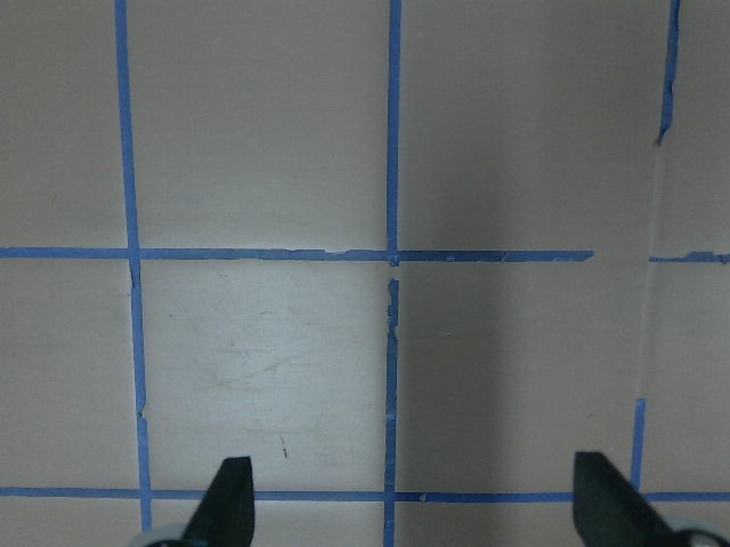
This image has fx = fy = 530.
Measured from the camera, the surface at (434, 34) is 46.4 cm away.
Taking depth into account, the surface at (434, 34) and the surface at (651, 380) are 38.0 cm apart.
The image puts the surface at (318, 508) at a depth of 52.3 cm.
